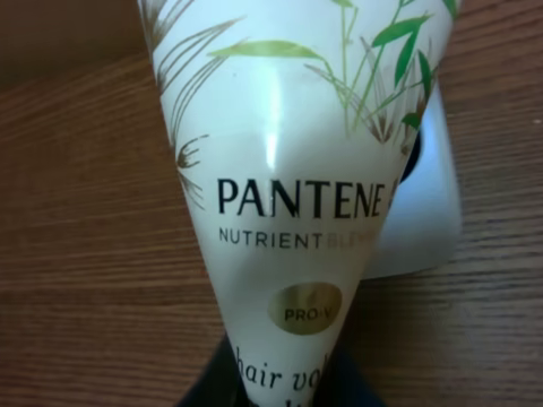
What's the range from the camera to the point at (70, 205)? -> Roughly 24.2 cm.
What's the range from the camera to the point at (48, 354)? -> Roughly 21.7 cm.
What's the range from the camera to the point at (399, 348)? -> Roughly 15.9 cm.
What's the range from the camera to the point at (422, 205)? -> Roughly 11.3 cm.
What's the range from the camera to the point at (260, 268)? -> Roughly 5.5 cm.
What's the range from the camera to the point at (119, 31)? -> Roughly 25.3 cm.
